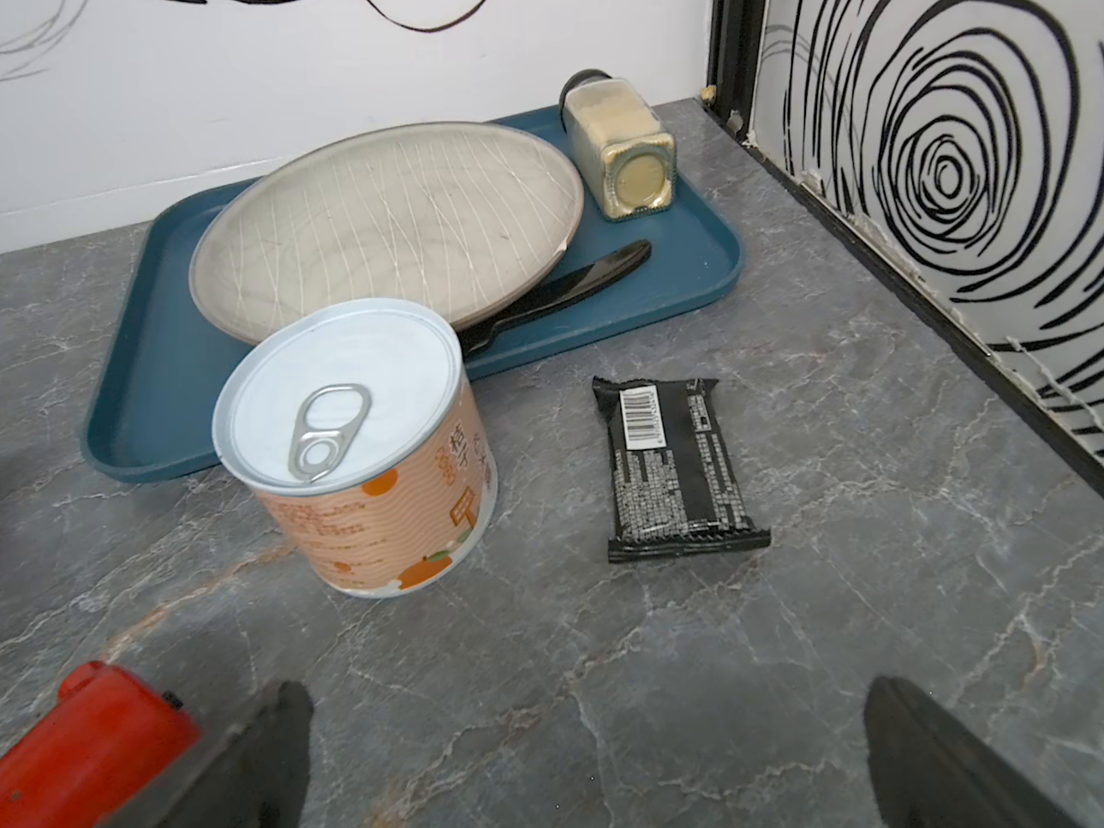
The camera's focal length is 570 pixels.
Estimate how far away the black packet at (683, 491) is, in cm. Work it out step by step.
Real size ≈ 6.5 cm
Edge pixels: (673, 380), (690, 554)
Size in pixels = √((690 − 673)² + (554 − 380)²) = 175 px
Depth = focal length × real size ÷ size in pixels = 570 × 6.5 ÷ 175 = 21.2 cm
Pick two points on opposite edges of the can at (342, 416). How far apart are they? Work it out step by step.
Real size ≈ 9.3 cm
Edge pixels: (310, 317), (402, 594)
Size in pixels = √((402 − 310)² + (594 − 317)²) = 292 px
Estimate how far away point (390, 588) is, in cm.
19.4
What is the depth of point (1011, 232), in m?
0.282
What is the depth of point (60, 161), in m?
0.386
